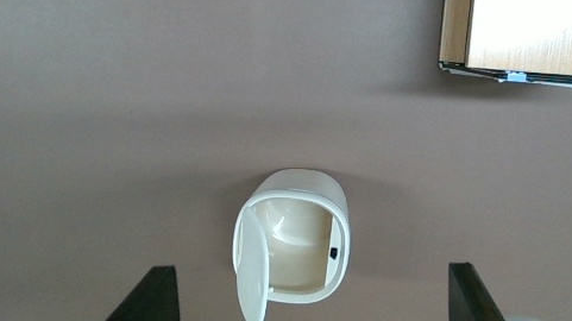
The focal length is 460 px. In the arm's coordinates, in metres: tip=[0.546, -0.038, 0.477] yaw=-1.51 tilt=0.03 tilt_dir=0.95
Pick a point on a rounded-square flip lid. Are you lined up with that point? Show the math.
Rounded-square flip lid: at (252, 304)
Going straight down, the gripper lands at: (349, 102)
Gap right in the picture ≈ -0.100 m
Gap up in the picture ≈ -0.186 m
Picture right, in the arm's axes = (cos(yaw), sin(yaw)) = (cos(-1.51), sin(-1.51)) = (0.061, -0.998)
Picture up, in the arm's axes = (-sin(yaw), cos(yaw)) = (0.998, 0.061)
Move = gap right · picture right + gap up · picture up = -0.100 · (0.061, -0.998) + (-0.186) · (0.998, 0.061) = (-0.192, 0.088) m
Target = tip + move = (0.546, -0.038) + (-0.192, 0.088) = (0.354, 0.050) m
Length of the move = √((-0.192)² + 0.088²) = 0.211 m
Lined up (within 0.02 m)? 0.211 ≥ 0.02, so no
